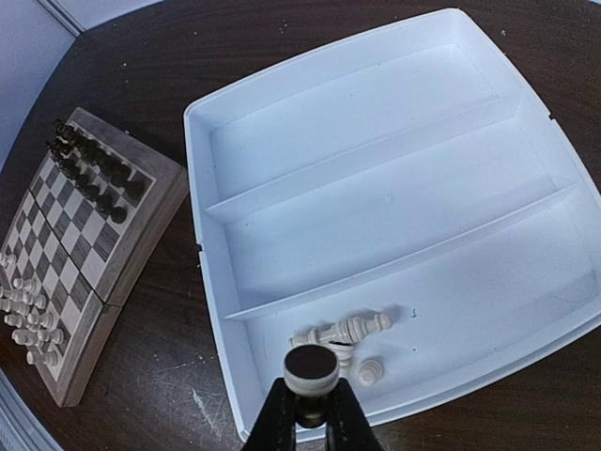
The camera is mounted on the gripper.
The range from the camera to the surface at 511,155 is 0.206 m.
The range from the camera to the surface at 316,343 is 0.195 m.
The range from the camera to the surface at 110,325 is 0.255 m.
